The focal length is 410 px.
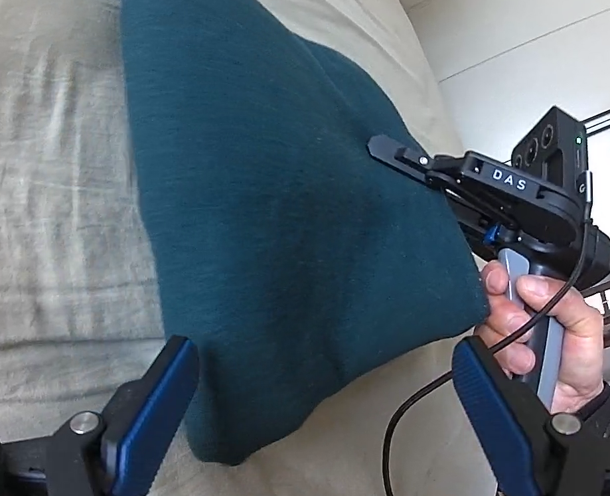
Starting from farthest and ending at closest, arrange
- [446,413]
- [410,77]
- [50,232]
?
[410,77], [446,413], [50,232]

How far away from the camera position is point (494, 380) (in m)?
0.082

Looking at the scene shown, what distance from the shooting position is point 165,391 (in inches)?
3.32

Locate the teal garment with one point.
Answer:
(259, 144)

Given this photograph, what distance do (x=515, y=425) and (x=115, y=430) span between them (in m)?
0.077

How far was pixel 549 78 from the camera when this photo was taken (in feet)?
4.888

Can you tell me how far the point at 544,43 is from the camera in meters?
1.493

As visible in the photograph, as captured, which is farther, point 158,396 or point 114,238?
point 114,238

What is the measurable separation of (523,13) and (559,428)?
84.64 inches

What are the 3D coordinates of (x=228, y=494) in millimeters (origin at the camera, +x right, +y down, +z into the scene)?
(-38, 120, 170)

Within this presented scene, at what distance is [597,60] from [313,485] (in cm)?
198.6

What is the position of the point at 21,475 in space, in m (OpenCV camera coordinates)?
(-0.053, 0.043, 0.054)

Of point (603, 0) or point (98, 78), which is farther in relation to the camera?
point (603, 0)

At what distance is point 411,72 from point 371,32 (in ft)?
0.691

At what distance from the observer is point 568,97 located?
1.439m

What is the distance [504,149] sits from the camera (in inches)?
63.89

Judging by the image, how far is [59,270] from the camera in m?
0.145

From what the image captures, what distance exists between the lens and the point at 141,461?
0.218ft
